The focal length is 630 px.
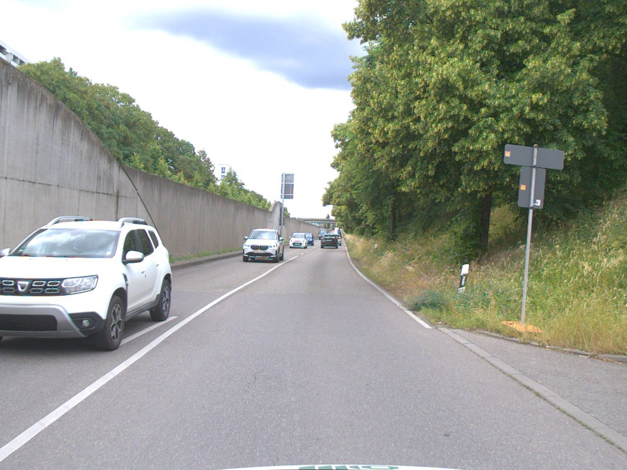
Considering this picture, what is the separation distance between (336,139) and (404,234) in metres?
6.71

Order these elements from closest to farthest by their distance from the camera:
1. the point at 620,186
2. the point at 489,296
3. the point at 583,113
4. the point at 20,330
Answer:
the point at 20,330 → the point at 489,296 → the point at 583,113 → the point at 620,186

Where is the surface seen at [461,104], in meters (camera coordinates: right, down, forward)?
(3.38, -2.83, 14.38)

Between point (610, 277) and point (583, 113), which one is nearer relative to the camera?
point (610, 277)

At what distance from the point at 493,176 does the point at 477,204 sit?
347 cm

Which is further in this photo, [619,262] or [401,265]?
[401,265]

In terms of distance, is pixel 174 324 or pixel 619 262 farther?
pixel 619 262

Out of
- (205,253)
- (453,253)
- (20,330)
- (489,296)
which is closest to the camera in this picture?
(20,330)

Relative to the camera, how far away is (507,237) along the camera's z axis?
1978 centimetres

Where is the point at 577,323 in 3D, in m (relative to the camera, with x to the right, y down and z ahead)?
(3.90, 1.25, 9.35)

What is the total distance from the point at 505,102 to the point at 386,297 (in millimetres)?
5100

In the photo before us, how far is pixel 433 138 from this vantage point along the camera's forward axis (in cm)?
1516

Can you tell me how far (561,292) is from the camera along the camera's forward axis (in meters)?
11.5

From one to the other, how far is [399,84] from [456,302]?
6.12 meters

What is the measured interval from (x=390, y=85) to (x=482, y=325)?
991cm

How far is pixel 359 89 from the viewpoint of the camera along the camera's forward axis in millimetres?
19336

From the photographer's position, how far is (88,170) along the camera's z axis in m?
18.2

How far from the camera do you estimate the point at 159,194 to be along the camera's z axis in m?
25.3

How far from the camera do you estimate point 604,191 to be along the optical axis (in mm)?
17099

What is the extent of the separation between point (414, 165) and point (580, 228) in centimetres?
442

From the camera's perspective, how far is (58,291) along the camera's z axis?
8.00 metres

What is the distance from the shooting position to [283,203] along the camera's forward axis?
74.0 m

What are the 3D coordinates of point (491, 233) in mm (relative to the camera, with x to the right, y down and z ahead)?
(6511, -57, 23050)
